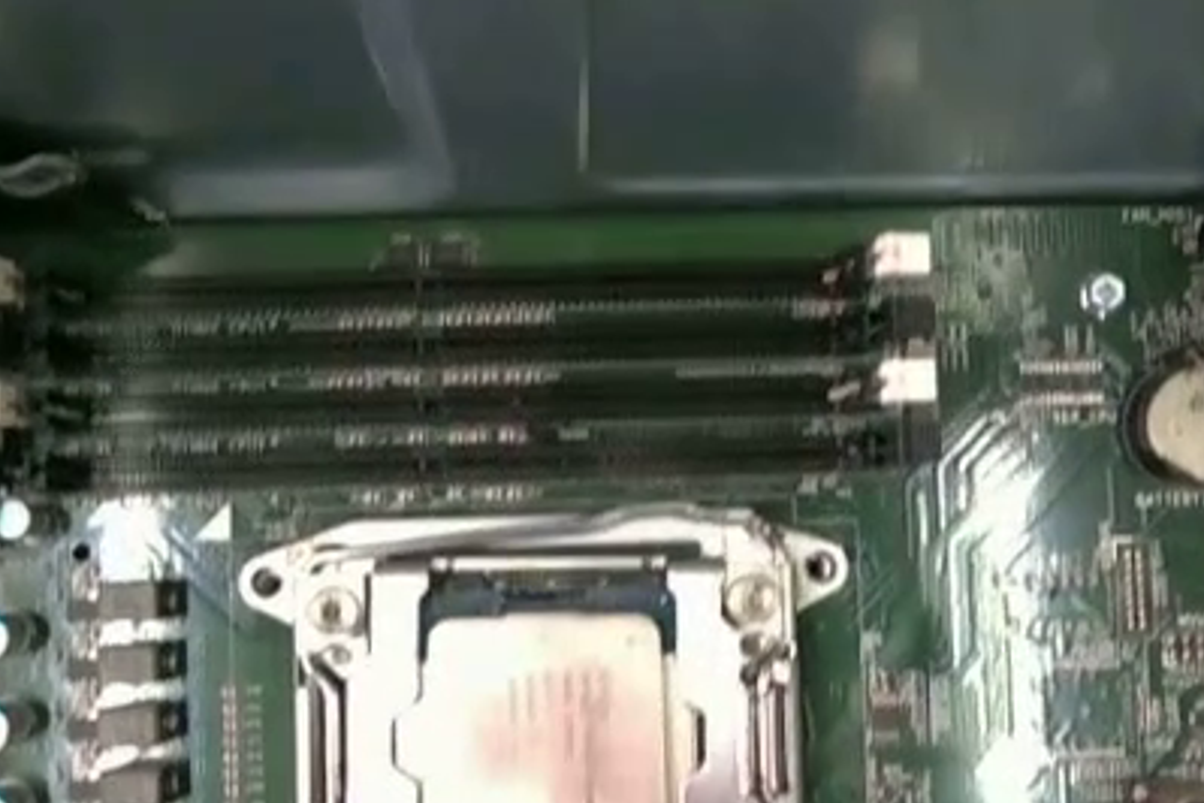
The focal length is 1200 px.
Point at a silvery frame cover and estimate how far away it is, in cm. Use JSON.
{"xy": [761, 750], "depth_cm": 19.7}
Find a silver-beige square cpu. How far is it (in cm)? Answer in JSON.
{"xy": [547, 744], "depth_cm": 19.4}
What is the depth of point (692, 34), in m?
0.148
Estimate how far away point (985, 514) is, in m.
0.206
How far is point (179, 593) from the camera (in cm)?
20.2
